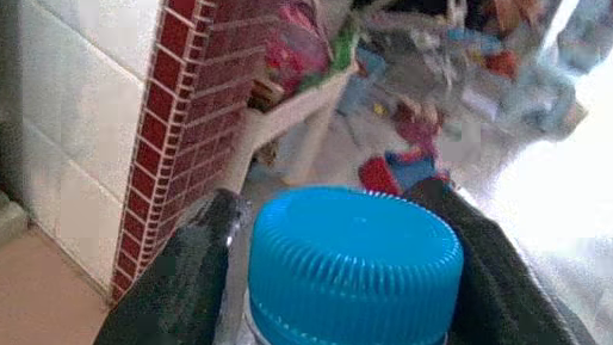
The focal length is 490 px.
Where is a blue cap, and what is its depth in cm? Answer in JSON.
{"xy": [354, 278], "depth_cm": 5.9}
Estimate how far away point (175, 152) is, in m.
0.67
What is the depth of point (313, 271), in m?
0.06
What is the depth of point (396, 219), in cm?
7.1
